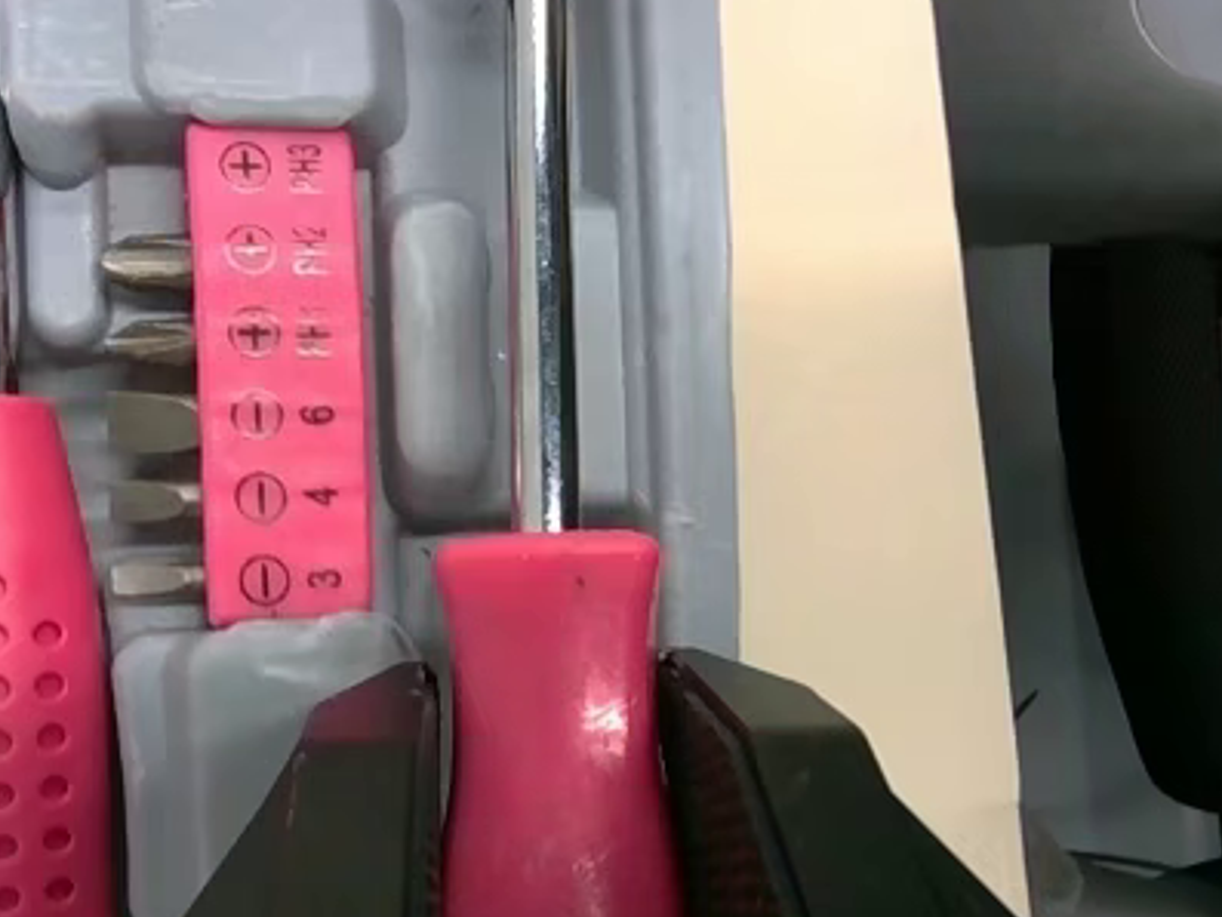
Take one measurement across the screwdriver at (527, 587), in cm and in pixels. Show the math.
Real span ≈ 1.6 cm
Edge pixels: (441, 588), (654, 587)
Apparent span = √((654 − 441)² + (588 − 587)²) = 213 px
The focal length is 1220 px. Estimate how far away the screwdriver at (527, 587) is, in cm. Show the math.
Depth = focal length × real span ÷ apparent span = 1220 × 1.6 ÷ 213 = 9.2 cm
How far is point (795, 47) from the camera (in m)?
0.146
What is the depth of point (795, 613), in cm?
14.8
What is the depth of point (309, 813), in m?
0.073
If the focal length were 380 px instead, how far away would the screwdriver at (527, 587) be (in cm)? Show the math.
Depth = focal length × real span ÷ apparent span = 380 × 1.6 ÷ 213 = 2.9 cm
